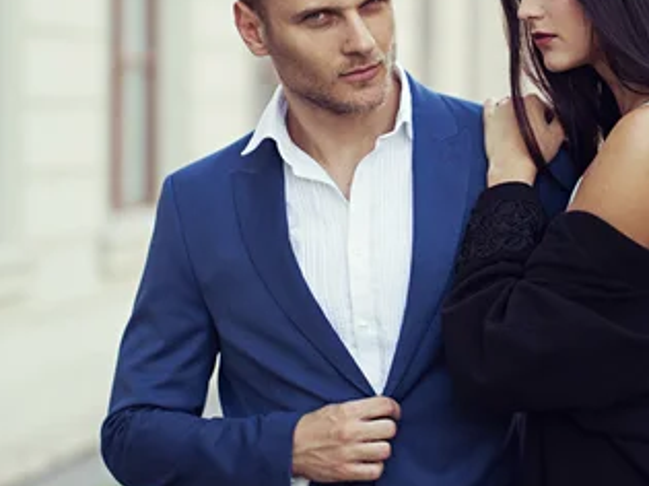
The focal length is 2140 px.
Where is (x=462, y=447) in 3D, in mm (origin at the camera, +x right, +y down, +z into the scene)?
(189, 281, 2952)

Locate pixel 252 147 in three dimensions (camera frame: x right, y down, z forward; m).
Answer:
(-0.11, -0.14, 3.13)

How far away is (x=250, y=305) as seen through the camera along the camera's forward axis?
9.84 ft

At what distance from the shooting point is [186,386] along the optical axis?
121 inches

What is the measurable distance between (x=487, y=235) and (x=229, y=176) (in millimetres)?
420

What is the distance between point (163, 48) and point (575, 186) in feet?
26.3

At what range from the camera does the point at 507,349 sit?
9.19 feet

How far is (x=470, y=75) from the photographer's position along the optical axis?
23.4m

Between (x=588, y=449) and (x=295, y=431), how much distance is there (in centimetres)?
39

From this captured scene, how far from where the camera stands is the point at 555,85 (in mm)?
3141

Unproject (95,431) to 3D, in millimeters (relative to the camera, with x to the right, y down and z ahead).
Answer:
(-1061, 875, 9931)

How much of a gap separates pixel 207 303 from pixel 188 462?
236 millimetres

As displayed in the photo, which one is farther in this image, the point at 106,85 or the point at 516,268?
the point at 106,85

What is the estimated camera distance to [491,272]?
2.87m

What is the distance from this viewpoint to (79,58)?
9549mm

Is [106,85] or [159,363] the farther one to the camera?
[106,85]

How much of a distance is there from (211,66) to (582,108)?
8468 mm

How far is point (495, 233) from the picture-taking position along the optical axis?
2914 millimetres

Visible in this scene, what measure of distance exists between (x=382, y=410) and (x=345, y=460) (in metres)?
0.08

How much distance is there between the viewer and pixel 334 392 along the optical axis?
9.67 ft
